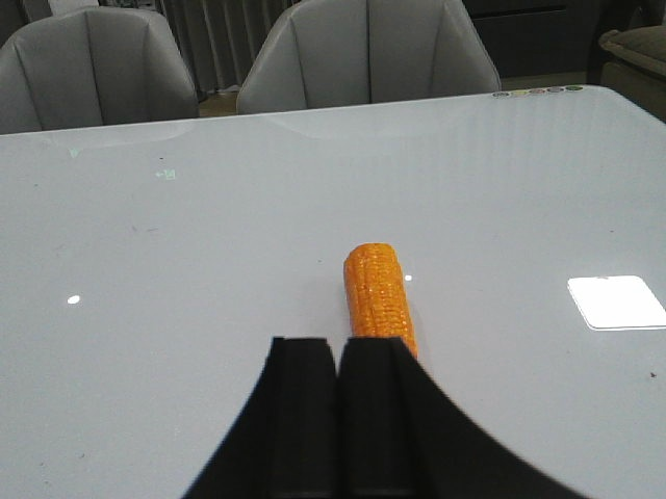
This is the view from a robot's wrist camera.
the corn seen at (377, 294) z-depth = 34.0 centimetres
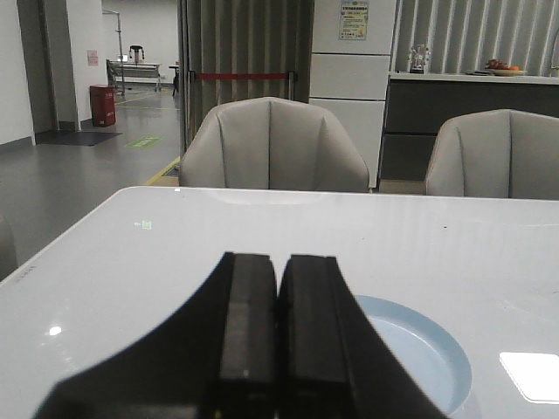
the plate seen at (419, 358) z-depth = 41.5 centimetres
